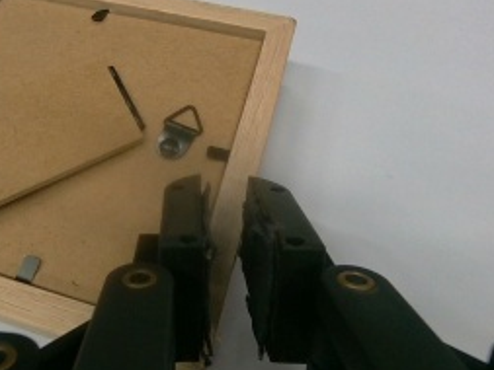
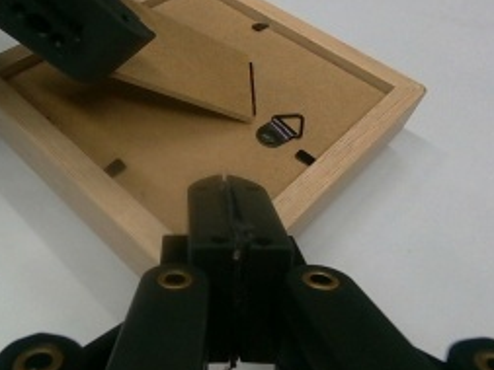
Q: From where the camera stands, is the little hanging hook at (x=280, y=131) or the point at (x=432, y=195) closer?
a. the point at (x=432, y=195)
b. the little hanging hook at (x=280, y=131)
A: b
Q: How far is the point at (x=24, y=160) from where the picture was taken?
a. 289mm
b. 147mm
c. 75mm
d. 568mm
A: b
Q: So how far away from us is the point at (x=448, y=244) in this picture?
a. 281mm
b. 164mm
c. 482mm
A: b
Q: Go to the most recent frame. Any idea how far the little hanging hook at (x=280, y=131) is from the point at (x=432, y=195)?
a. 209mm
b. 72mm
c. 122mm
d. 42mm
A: b
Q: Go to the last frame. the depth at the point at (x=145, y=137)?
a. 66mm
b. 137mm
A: b
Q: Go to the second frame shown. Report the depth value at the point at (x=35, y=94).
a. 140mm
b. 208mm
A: a
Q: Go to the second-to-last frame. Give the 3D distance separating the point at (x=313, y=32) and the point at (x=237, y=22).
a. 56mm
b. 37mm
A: a
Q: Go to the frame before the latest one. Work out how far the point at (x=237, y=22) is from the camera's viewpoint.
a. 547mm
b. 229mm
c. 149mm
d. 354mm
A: c
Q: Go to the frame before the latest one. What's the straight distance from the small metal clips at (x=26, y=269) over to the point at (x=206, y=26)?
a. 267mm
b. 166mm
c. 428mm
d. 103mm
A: d
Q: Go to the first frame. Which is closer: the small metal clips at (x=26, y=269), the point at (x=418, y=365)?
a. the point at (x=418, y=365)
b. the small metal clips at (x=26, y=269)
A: a
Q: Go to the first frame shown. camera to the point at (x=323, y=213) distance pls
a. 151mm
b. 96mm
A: a
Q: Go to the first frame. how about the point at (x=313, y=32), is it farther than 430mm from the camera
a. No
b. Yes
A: a
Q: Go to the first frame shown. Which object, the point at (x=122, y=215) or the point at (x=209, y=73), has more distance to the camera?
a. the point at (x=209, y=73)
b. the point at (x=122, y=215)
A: a
